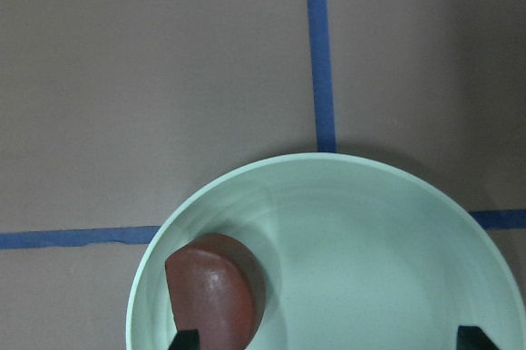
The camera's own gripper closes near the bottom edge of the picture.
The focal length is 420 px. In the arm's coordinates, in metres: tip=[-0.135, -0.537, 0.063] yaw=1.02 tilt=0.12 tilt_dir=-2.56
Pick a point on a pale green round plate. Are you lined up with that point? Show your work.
Pale green round plate: at (377, 265)
Spot straight below the gripper: (330, 288)
Offset right in the picture ≈ 0.026 m
Offset up in the picture ≈ 0.013 m
Picture right, in the arm's axes = (cos(yaw), sin(yaw)) = (cos(1.02), sin(1.02)) = (0.523, 0.852)
Picture up, in the arm's axes = (-sin(yaw), cos(yaw)) = (-0.852, 0.523)
Move = offset right × picture right + offset up × picture up = 0.026 × (0.523, 0.852) + 0.013 × (-0.852, 0.523) = (0.003, 0.029) m
New position = tip + move = (-0.135, -0.537) + (0.003, 0.029) = (-0.132, -0.508) m
Length of the move = √(0.003² + 0.029²) = 0.029 m
Lined up (within 0.02 m)? 0.029 ≥ 0.02, so no
